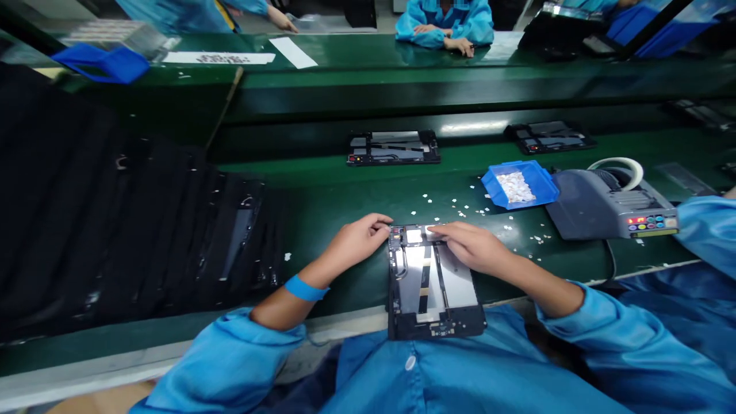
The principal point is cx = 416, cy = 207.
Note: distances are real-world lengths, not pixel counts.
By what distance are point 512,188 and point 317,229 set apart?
0.47m

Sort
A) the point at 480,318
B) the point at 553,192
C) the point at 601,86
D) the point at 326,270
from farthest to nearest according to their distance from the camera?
the point at 601,86, the point at 553,192, the point at 480,318, the point at 326,270

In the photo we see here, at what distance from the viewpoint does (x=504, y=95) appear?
77.7cm

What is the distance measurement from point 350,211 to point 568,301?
1.359 ft

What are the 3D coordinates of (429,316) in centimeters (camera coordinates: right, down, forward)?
(2.2, 24.1, 30.4)

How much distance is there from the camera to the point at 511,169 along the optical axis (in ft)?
1.59

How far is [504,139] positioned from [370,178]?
42.3cm

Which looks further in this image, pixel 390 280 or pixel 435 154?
pixel 435 154

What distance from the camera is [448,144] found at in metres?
0.53

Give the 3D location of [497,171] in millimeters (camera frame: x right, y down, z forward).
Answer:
(202, -116, 449)

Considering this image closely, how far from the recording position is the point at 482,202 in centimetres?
44.5

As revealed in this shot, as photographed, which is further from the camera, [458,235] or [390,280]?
[390,280]

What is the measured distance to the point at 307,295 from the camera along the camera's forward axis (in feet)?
0.82

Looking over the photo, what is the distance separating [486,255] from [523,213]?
25.5cm

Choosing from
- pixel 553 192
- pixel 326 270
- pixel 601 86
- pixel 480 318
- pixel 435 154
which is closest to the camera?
pixel 326 270

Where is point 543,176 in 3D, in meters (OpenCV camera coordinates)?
(0.295, -0.095, 0.422)

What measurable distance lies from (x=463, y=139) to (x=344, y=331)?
64.5 centimetres

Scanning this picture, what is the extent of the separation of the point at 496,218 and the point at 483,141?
31.1 centimetres

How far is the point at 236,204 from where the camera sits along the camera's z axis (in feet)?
0.93

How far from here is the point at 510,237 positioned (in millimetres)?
408

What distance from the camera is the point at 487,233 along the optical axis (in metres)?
0.28

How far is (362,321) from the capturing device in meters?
0.32
